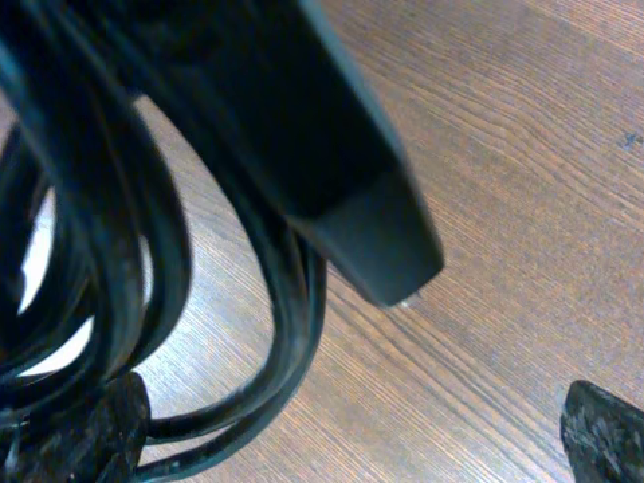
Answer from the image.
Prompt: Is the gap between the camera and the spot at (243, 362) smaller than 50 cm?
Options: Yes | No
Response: Yes

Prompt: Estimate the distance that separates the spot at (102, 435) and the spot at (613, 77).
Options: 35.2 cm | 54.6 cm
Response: 35.2 cm

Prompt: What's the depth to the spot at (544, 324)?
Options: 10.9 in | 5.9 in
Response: 10.9 in

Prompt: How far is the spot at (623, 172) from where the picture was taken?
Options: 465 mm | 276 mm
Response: 276 mm

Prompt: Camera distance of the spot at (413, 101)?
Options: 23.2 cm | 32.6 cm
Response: 32.6 cm

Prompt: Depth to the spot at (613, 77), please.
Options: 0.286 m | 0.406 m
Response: 0.286 m

